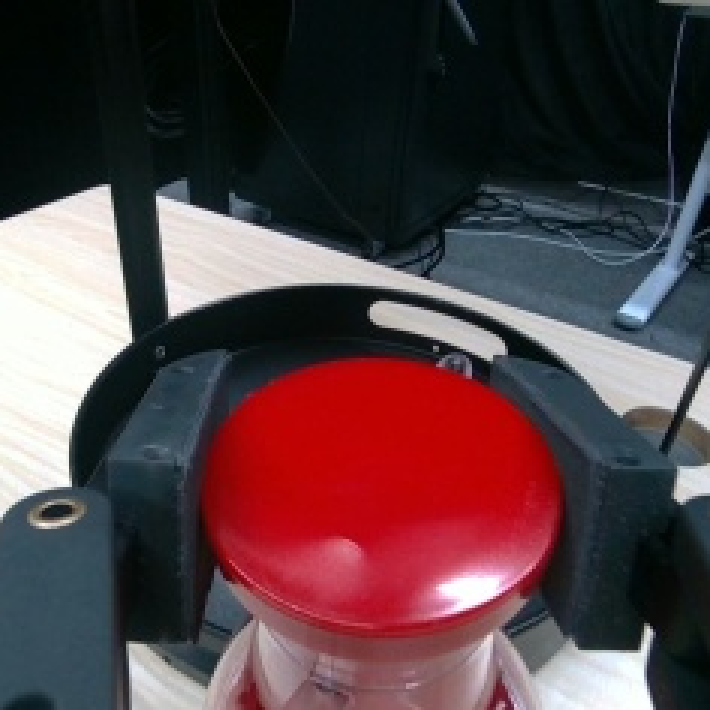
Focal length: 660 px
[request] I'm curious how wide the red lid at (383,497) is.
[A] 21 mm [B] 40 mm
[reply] [B] 40 mm
